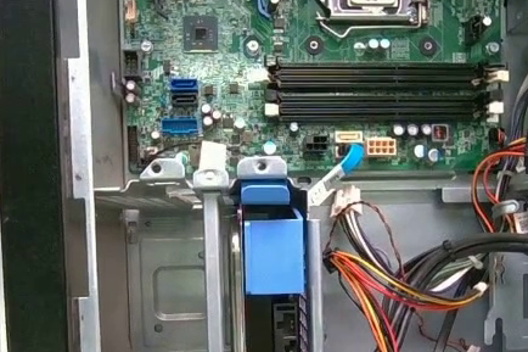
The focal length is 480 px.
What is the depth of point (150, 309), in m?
0.323
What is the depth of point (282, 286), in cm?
17.2
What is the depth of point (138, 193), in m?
0.194
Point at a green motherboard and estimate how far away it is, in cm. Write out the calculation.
Location: (280, 52)
Edges: (124, 62), (499, 62)
Size in pixels = 499 - 124 = 375 px
True size ~ 24.4 cm
Depth = focal length * true size / size in pixels = 480 * 24.4 / 375 = 31.2 cm
